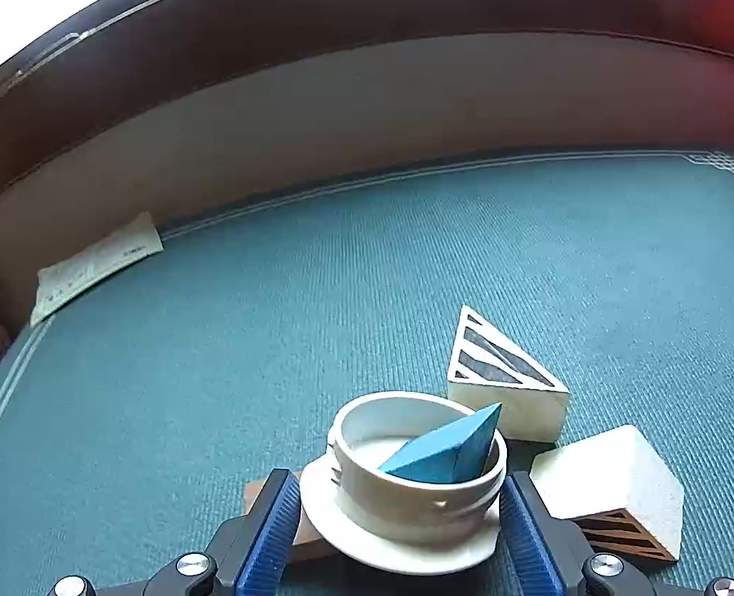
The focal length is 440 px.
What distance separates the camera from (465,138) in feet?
1.372

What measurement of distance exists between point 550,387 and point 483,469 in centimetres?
3.6

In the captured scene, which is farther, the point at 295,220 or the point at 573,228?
the point at 295,220

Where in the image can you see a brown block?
[310,539]

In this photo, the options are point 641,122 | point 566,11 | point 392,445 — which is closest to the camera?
point 392,445

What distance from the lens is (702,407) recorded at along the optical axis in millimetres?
139

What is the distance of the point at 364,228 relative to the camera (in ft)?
1.014

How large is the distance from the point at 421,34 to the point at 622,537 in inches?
16.67

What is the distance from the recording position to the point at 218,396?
20.0 cm

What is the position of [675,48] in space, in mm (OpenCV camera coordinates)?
(343, -311, 358)

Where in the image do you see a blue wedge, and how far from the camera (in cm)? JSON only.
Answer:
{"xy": [446, 451], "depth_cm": 10.8}

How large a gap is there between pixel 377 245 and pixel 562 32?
323 millimetres

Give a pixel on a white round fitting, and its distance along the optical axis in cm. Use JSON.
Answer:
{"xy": [417, 522], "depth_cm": 9.8}

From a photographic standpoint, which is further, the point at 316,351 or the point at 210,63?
the point at 210,63

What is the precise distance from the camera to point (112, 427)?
197 millimetres

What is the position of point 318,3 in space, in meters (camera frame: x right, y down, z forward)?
(-0.050, -0.282, 0.349)

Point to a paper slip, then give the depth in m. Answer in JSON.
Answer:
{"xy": [96, 269], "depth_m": 0.353}

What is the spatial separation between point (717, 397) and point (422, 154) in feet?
1.154

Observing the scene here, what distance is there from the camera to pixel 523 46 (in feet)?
1.220

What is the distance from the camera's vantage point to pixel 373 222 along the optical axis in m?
0.313

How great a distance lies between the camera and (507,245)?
25.9 cm
